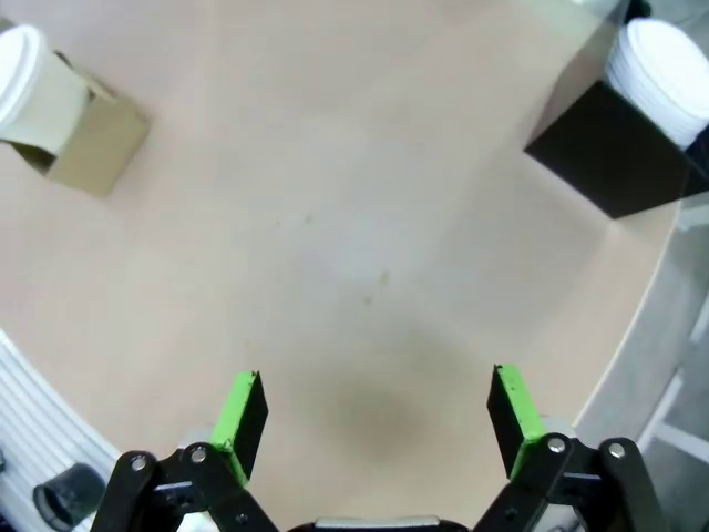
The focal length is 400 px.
So how far is point (347, 327) from point (579, 397)? Use cm.
Answer: 22.1 cm
Let me check the distance from point (322, 170) to point (408, 334). Use cm.
Answer: 15.3 cm
Is the gap between the camera and point (602, 215) smaller than 65 cm?
Answer: yep
point (579, 397) or point (633, 60) nearer to camera
Answer: point (633, 60)
How far does point (408, 334) lie from the point of view of this shot? Use cm.
Answer: 32.4 cm
Work out how far point (347, 327) is from the camera's viewpoint. Use cm.
Answer: 32.6 cm
